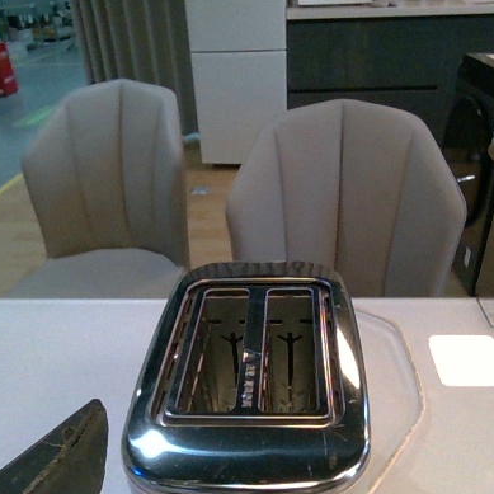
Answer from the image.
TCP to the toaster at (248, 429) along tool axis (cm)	15
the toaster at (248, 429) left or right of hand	left
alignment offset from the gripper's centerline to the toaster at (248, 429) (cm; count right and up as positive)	[-2, -14]
